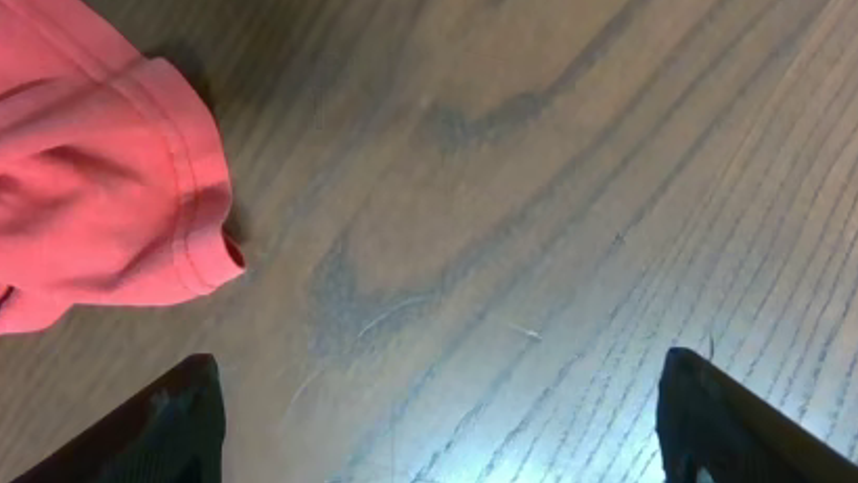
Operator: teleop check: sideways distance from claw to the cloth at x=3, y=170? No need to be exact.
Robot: Left 14 centimetres.
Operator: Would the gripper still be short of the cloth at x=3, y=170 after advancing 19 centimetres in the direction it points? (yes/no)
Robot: No.
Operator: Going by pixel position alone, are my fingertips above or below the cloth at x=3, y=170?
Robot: Below.
